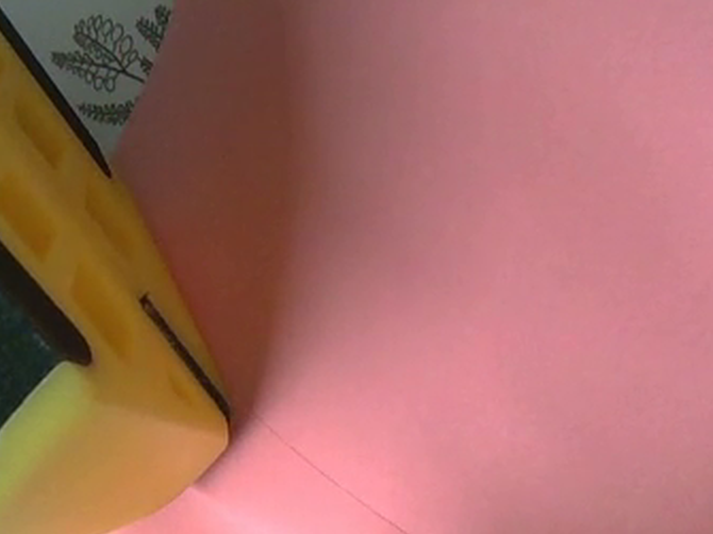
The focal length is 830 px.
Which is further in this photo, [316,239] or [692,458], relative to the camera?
[316,239]

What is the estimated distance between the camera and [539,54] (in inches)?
3.76

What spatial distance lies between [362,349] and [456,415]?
0.047 feet

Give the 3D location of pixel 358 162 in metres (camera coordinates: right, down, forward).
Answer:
(0.000, -0.013, 0.105)

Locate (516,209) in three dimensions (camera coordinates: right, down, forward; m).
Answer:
(0.018, -0.006, 0.095)

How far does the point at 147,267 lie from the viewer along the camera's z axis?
108 mm

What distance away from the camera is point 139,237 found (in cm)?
11.1

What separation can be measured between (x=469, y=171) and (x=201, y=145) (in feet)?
0.129

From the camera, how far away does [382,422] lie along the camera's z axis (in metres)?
0.099

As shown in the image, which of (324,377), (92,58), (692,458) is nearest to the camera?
(692,458)

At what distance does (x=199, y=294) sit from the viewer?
0.374 ft

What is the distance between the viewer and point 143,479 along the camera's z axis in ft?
0.309

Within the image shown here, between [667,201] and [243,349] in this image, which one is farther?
[243,349]

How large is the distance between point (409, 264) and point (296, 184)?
0.064 feet

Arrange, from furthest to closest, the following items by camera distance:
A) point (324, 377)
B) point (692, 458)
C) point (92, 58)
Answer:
point (92, 58), point (324, 377), point (692, 458)

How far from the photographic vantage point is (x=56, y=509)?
8.3 centimetres

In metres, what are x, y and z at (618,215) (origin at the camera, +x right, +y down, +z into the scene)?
(0.028, -0.005, 0.089)

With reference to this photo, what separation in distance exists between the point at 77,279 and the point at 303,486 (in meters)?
0.038

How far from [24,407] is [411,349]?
0.144 ft

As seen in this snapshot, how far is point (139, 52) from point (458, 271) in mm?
59

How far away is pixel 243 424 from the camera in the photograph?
10.8cm

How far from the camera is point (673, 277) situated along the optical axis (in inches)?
3.35

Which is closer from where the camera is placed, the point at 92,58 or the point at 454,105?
the point at 454,105
